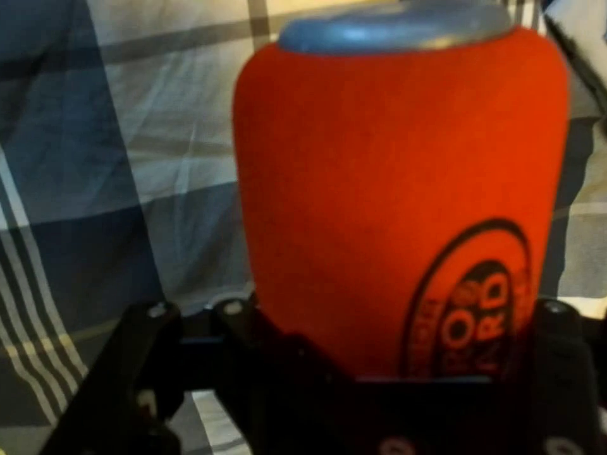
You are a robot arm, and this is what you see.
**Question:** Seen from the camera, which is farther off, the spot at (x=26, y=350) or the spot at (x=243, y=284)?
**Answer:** The spot at (x=26, y=350) is the farther one.

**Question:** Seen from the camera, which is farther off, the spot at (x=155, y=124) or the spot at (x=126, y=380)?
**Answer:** The spot at (x=155, y=124) is the farther one.

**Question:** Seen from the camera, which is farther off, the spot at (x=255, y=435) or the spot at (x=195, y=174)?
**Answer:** The spot at (x=195, y=174) is the farther one.

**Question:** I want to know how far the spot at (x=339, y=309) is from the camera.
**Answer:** About 10.7 centimetres.

